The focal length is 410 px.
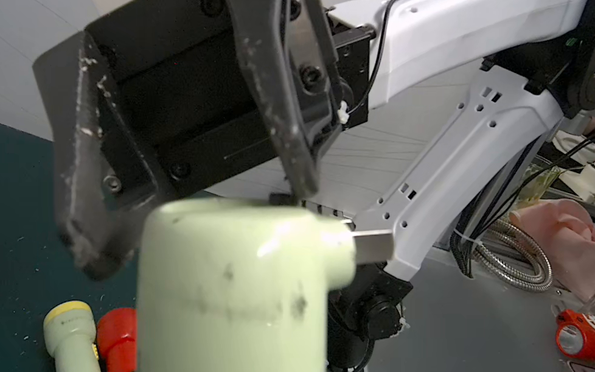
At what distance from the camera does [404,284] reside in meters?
0.43

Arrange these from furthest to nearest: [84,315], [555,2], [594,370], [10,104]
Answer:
[10,104] → [594,370] → [84,315] → [555,2]

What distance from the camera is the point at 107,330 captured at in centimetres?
36.8

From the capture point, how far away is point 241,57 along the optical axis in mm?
101

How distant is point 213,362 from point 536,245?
0.90m

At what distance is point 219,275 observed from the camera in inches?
2.59

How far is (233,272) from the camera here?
0.07m

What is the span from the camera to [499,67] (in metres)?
0.40

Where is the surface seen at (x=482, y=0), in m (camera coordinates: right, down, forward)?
(0.116, -0.114, 0.286)

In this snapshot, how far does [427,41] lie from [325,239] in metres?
0.23

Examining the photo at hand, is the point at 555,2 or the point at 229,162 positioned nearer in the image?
the point at 229,162

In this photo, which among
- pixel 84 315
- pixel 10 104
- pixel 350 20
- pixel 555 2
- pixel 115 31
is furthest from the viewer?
pixel 10 104

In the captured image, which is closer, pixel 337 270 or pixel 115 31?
pixel 337 270

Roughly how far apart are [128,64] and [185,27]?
0.02 metres

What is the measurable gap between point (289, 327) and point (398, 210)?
35.8 cm

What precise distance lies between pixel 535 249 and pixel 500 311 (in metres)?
0.21

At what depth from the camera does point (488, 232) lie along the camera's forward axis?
0.85 metres

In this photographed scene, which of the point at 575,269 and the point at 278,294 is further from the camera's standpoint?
the point at 575,269

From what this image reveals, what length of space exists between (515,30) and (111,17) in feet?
0.96

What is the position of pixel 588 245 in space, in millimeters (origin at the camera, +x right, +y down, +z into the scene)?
(489, 92, 815)

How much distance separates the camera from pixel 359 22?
10.23 inches

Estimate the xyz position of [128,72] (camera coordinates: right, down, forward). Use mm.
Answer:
(-55, -35, 124)

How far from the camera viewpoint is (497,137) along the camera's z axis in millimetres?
390
